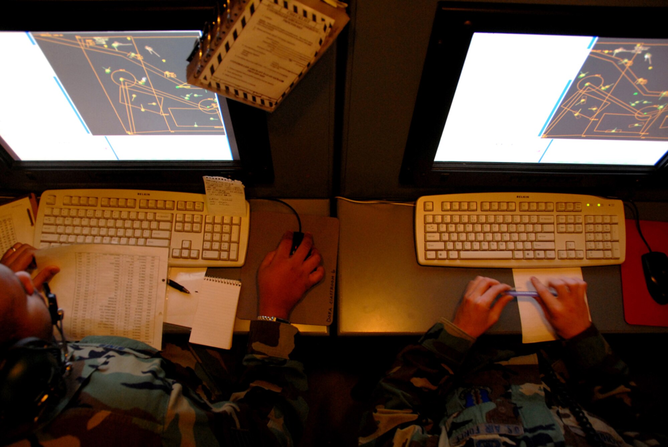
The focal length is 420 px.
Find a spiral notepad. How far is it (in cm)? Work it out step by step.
Pixel: (215, 312)
Endpoints: (208, 345), (222, 278)
Apparent span = sqrt((222 - 208)^2 + (345 - 278)^2) = 68 px
Physical span: about 14.3 cm
Distance = focal length * physical span / apparent span = 420 * 14.3 / 68 = 88.3 cm
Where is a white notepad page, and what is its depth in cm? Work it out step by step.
Pixel: (532, 306)
Endpoints: (529, 342), (545, 268)
Apparent span = sqrt((545 - 529)^2 + (342 - 268)^2) = 76 px
Physical span: about 16.0 cm
Distance = focal length * physical span / apparent span = 420 * 16.0 / 76 = 88.4 cm
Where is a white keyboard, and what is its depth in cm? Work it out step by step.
Pixel: (144, 223)
Endpoints: (38, 209), (246, 237)
Apparent span = sqrt((246 - 38)^2 + (237 - 209)^2) = 210 px
Physical span: about 45.1 cm
Distance = focal length * physical span / apparent span = 420 * 45.1 / 210 = 90.2 cm
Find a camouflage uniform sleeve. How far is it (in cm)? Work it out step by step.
Pixel: (602, 379)
Endpoints: (576, 335), (630, 427)
Apparent span = sqrt((630 - 576)^2 + (427 - 335)^2) = 107 px
Physical span: about 22.0 cm
Distance = focal length * physical span / apparent span = 420 * 22.0 / 107 = 86.4 cm
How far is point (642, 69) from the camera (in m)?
0.696
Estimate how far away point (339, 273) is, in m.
0.920
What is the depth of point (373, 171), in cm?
91.1
